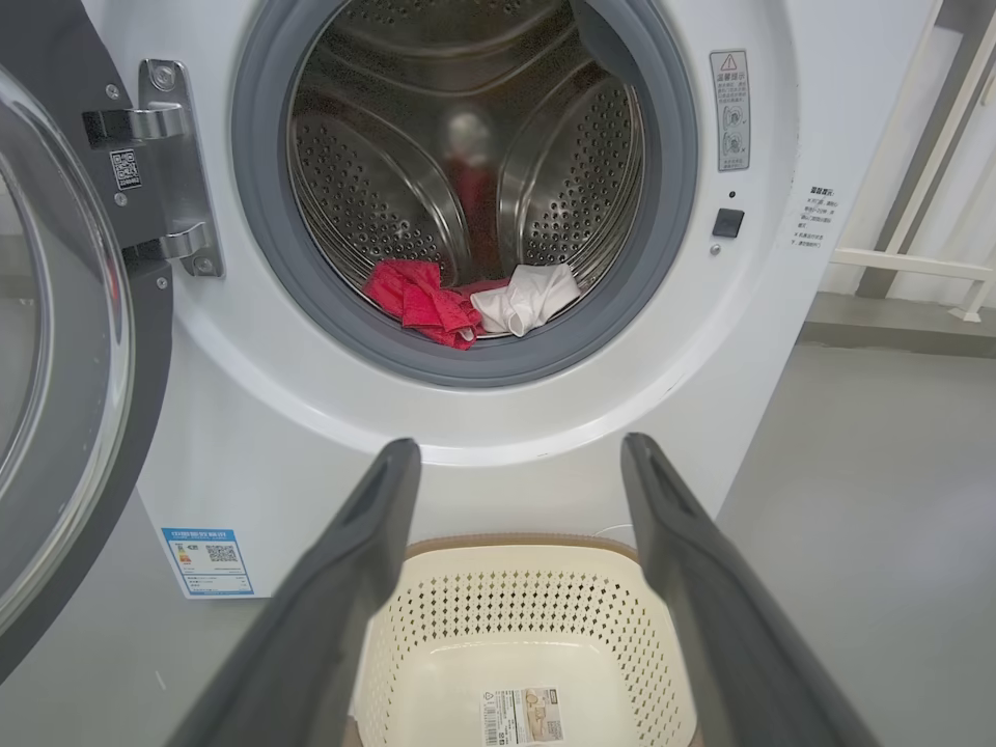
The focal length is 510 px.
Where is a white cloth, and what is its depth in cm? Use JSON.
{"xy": [516, 307], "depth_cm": 51.0}
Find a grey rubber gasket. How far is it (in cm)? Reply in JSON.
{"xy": [506, 361], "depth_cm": 46.6}
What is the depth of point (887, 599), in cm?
66.8
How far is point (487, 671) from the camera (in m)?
0.540
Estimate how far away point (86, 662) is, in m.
0.512
